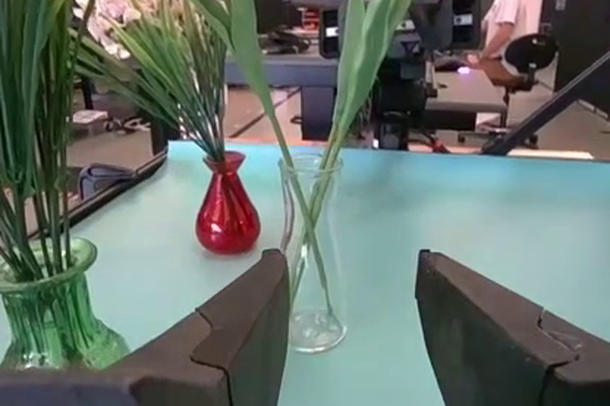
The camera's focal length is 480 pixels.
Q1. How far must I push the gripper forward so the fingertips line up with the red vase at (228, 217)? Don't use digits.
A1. Three hundred fifty-three millimetres

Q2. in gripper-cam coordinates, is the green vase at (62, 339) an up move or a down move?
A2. Down

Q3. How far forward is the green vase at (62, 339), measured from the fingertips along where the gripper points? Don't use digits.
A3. Eighty-nine millimetres

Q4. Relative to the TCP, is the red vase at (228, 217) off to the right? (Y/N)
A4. N

